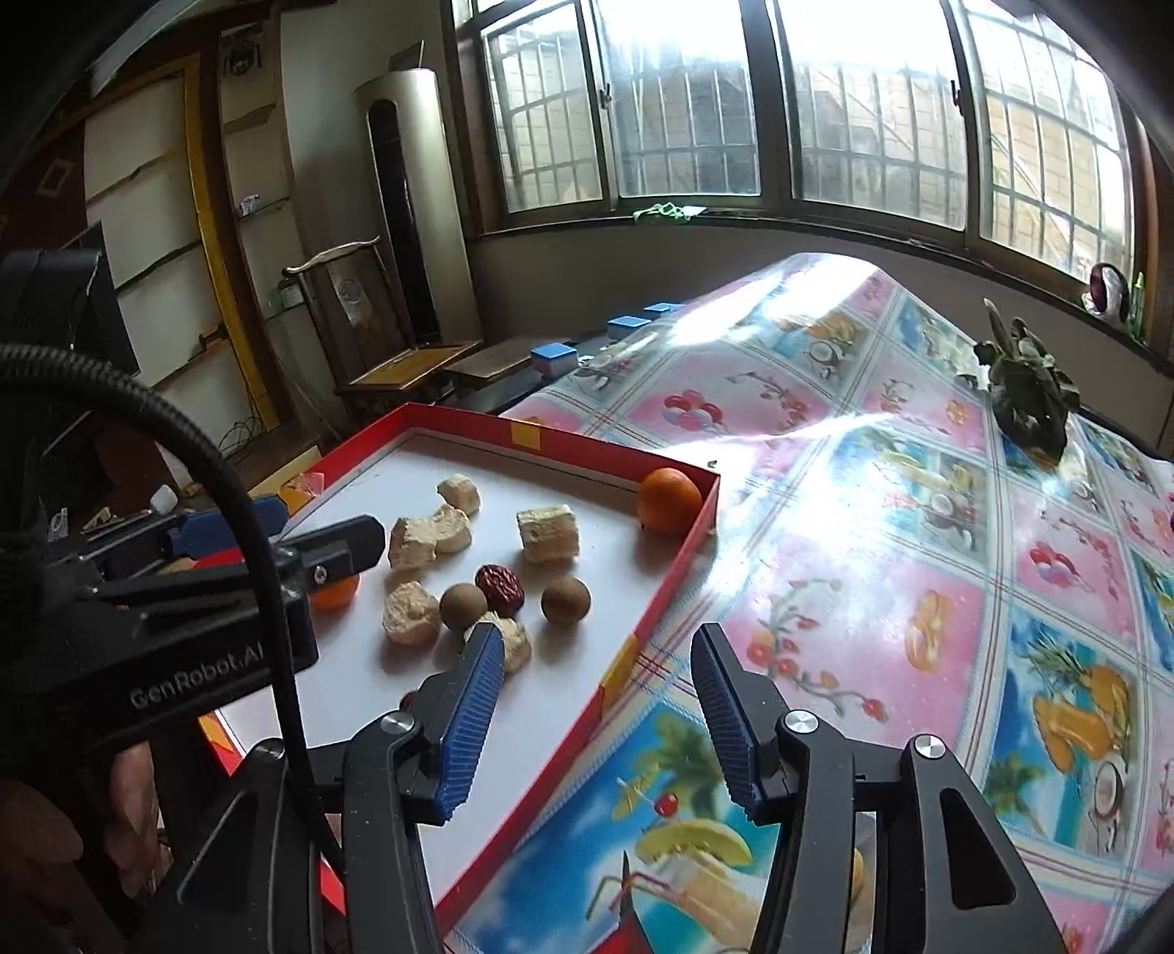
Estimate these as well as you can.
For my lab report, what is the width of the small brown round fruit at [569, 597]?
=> Around 0.022m, I'd say.
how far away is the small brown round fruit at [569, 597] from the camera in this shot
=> The camera is 0.197m from the small brown round fruit at [569, 597].
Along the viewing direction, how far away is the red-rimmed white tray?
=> I'd estimate 0.321m.
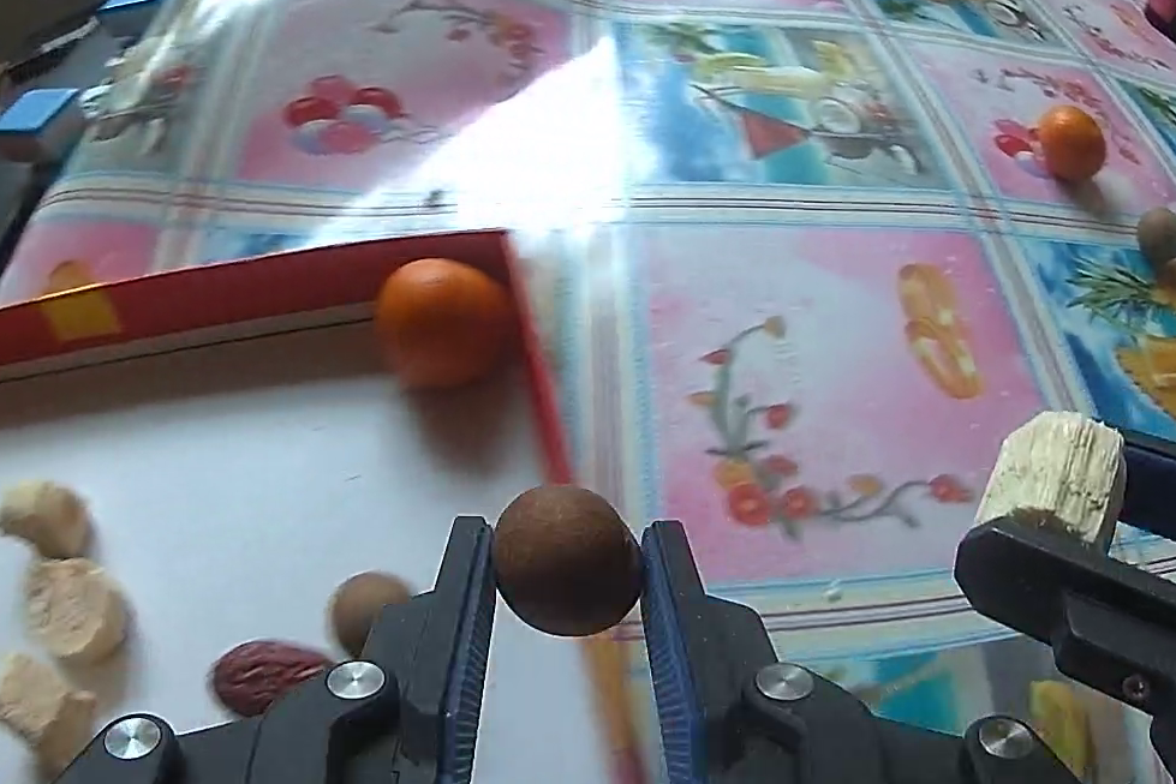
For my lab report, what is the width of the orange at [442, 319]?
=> Around 0.037m, I'd say.
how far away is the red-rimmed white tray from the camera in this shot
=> The camera is 0.192m from the red-rimmed white tray.
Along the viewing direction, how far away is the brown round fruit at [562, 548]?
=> I'd estimate 0.109m.
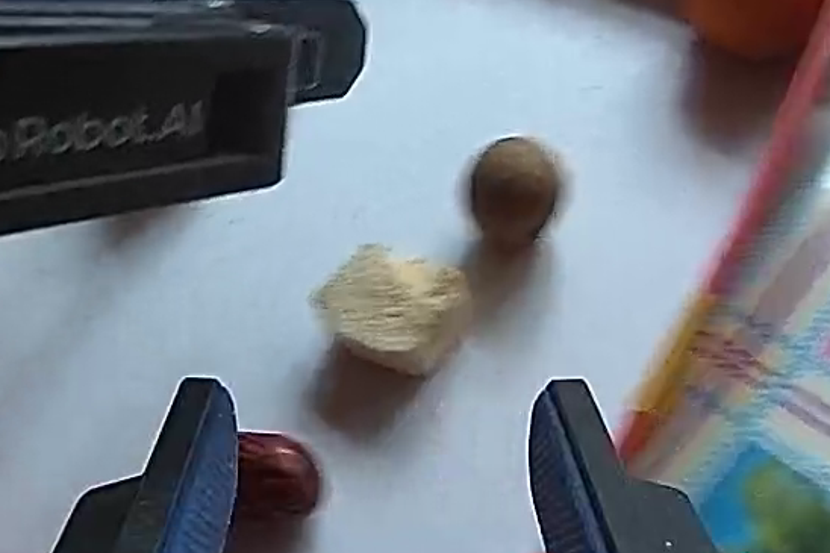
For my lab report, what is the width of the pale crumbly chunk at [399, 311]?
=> Around 0.028m, I'd say.
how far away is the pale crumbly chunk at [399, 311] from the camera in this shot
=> The camera is 0.174m from the pale crumbly chunk at [399, 311].
